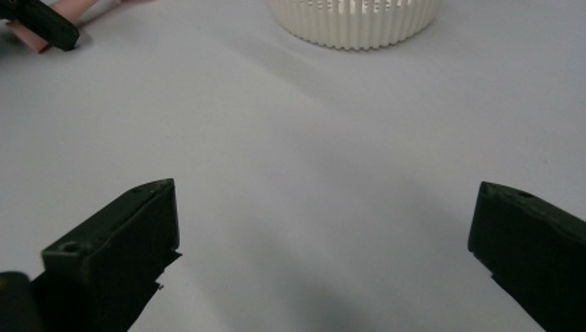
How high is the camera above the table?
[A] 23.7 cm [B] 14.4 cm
B

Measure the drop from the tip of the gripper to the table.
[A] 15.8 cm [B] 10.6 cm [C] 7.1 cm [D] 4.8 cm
D

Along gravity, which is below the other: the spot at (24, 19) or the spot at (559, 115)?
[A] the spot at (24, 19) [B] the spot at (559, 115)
B

